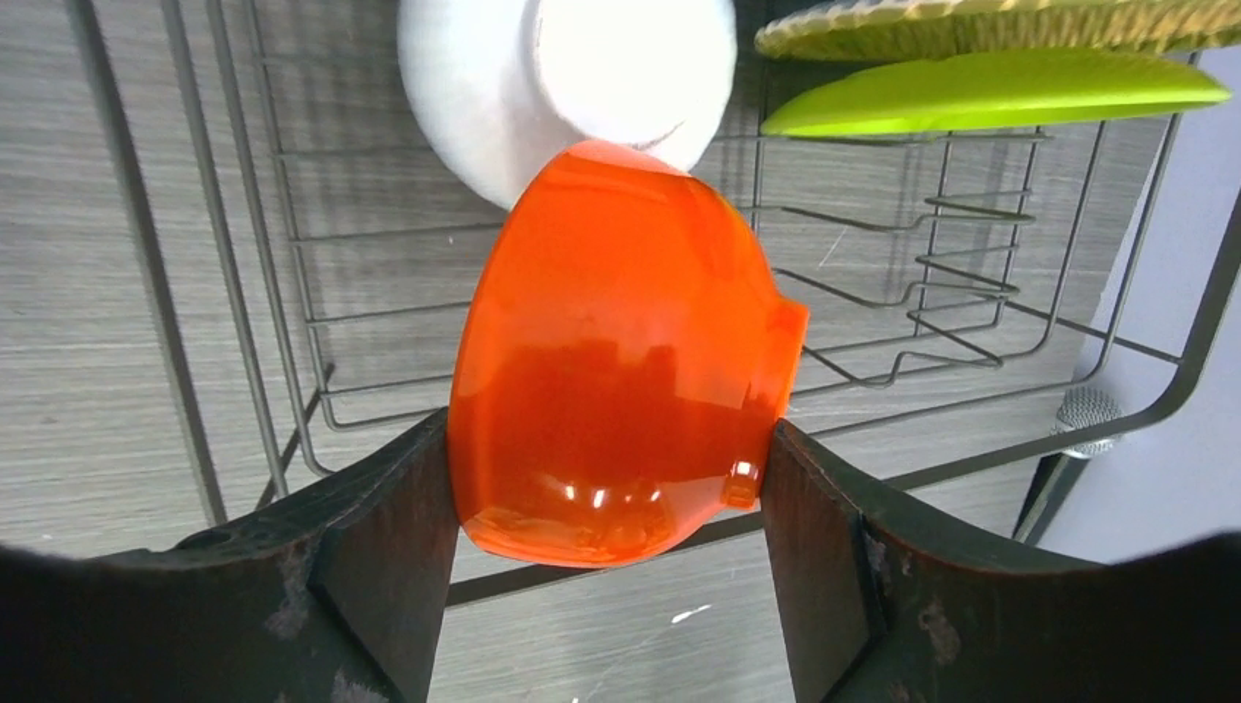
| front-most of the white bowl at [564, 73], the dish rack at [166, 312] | white bowl |
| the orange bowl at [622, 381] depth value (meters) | 0.123 |
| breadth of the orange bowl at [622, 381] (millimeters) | 67 |
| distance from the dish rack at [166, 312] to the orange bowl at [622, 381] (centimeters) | 21.0 |
